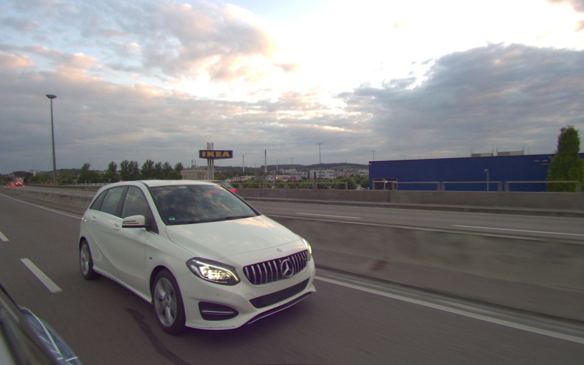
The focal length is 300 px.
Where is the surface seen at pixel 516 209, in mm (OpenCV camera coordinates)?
(8482, 1002, 11251)

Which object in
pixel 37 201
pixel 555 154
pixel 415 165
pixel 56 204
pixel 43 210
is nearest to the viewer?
pixel 43 210

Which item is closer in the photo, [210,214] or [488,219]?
[210,214]

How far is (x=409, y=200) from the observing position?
14258mm

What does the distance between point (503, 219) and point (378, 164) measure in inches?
1746

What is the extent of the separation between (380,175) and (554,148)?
23058 mm

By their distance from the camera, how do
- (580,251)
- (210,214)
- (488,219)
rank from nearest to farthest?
(580,251) → (210,214) → (488,219)

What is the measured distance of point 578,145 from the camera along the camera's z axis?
1385 inches

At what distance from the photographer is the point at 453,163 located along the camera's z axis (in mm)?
46154

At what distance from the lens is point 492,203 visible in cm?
1211

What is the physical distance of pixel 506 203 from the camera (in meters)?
11.8

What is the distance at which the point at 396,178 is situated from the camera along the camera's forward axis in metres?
51.2

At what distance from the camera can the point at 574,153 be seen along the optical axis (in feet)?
115

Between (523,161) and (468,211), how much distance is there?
38613 millimetres

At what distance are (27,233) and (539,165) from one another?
5203 cm

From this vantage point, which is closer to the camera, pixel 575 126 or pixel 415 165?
pixel 575 126

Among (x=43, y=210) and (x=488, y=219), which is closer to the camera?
(x=488, y=219)

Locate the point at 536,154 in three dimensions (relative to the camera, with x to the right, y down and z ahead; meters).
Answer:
(33.25, -3.48, 40.49)

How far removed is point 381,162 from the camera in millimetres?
52672

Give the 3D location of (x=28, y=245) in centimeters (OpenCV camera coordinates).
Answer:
(-662, 159, 775)

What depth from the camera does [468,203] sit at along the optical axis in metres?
12.7

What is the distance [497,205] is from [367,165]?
1675 inches

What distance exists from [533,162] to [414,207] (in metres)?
38.8
